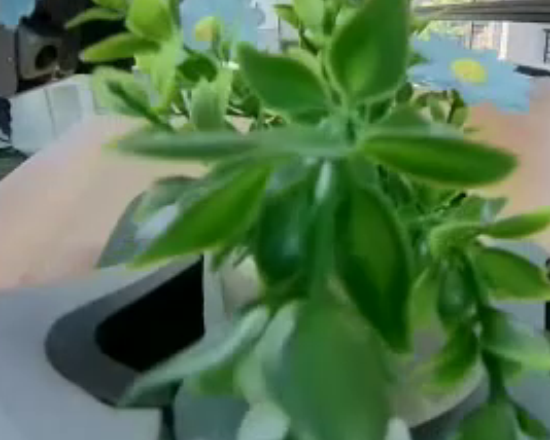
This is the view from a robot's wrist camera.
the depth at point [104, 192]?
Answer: 0.277 m.
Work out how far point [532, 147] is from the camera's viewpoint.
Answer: About 0.258 m from the camera.
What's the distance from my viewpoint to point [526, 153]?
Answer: Roughly 0.249 m from the viewpoint.
